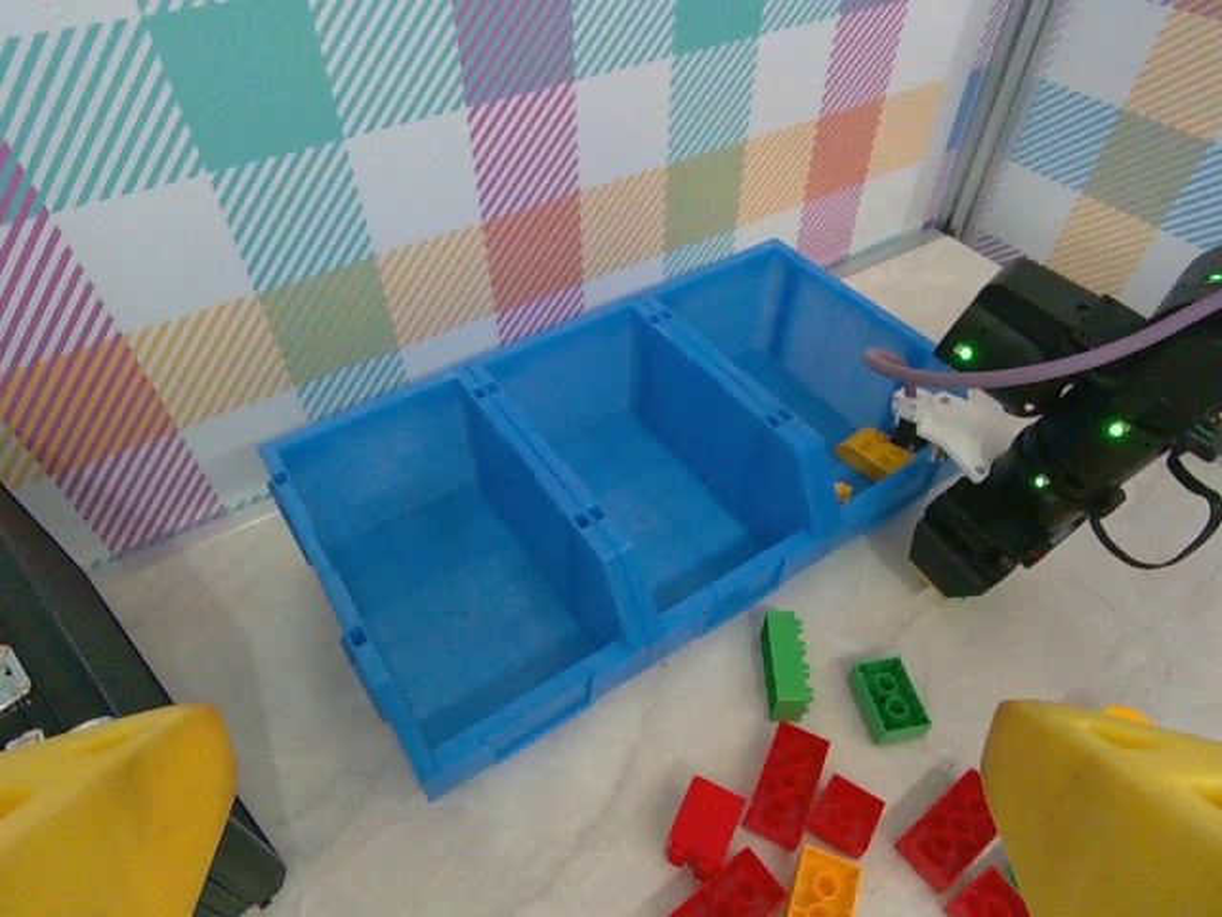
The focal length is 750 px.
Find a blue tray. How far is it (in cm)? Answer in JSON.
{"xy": [541, 516], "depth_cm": 50.4}
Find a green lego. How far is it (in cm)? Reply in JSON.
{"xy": [787, 673], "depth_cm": 47.0}
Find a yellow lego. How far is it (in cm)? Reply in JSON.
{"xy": [829, 879], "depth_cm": 39.9}
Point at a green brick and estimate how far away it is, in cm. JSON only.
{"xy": [892, 711], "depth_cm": 47.2}
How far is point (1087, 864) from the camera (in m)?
0.075
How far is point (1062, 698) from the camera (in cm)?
48.9
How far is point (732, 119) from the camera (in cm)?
65.2
